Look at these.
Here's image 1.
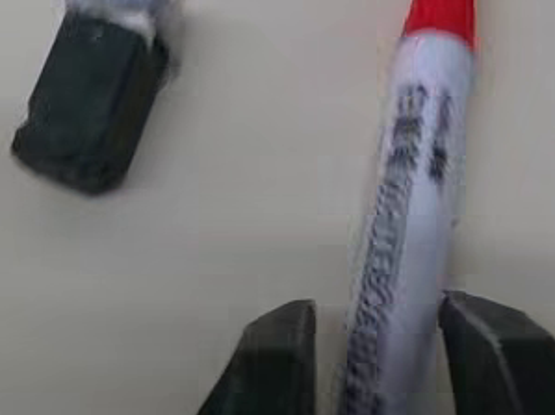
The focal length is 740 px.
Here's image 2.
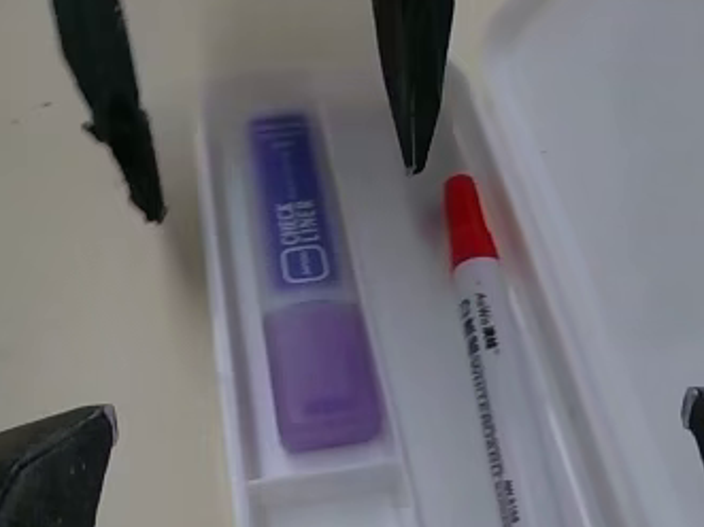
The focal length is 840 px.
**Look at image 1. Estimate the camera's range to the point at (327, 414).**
4.1 inches

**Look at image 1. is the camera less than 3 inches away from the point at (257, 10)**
no

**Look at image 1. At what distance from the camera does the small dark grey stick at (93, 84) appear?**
4.9 inches

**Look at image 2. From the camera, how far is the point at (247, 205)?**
10.0 inches

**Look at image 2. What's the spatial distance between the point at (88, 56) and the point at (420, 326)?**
4.3 inches

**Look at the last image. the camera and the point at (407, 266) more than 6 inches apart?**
yes

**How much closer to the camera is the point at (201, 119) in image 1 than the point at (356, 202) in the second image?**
4.7 inches

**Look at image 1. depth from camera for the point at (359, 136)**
5.3 inches

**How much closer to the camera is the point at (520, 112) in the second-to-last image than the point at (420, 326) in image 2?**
3.8 inches

